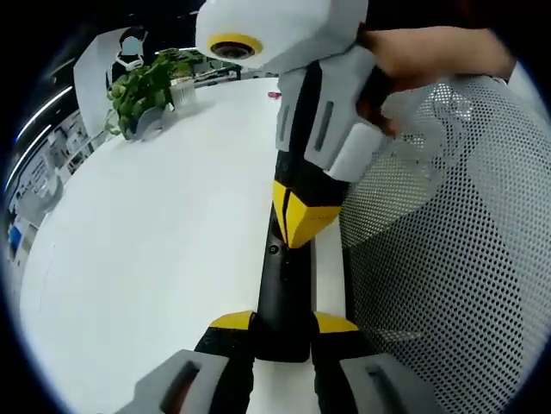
[INFO] depth to the white table at pixel x=146, y=250: 16 cm
[INFO] the slim black remote at pixel x=282, y=297 z-depth: 12 cm
[INFO] the surface at x=286, y=126 z-depth: 11 cm
[INFO] the surface at x=177, y=193 or the surface at x=182, y=312 farther away: the surface at x=177, y=193
[INFO] the surface at x=348, y=168 z-depth: 8 cm
